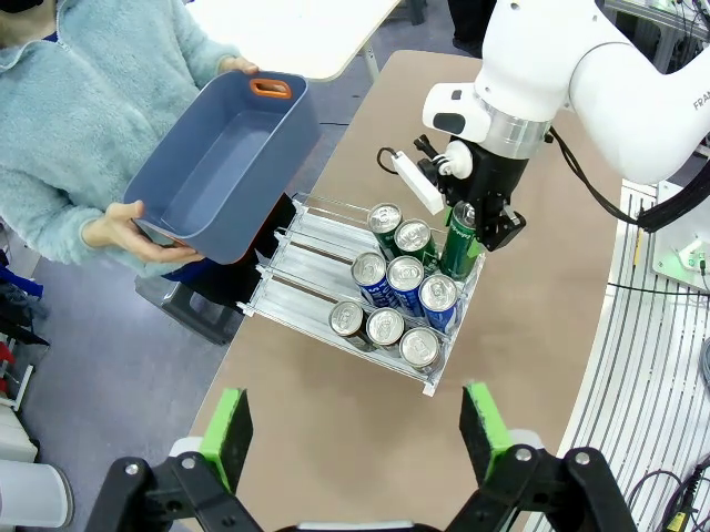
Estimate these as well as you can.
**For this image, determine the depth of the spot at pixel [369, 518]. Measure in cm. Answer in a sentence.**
The distance between the lens and the spot at pixel [369, 518] is 54 centimetres.

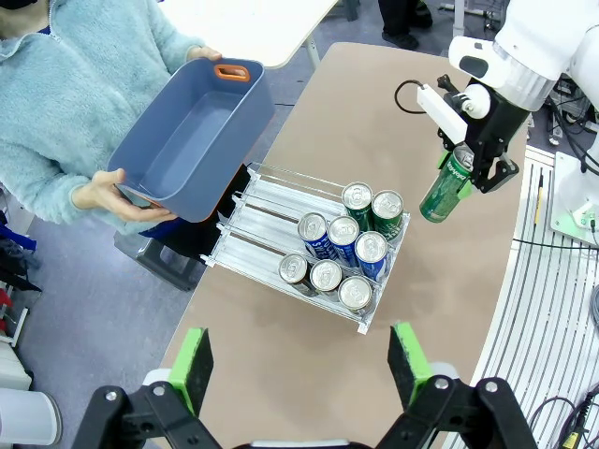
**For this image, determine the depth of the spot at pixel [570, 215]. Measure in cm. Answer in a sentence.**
The distance between the lens and the spot at pixel [570, 215] is 67 centimetres.

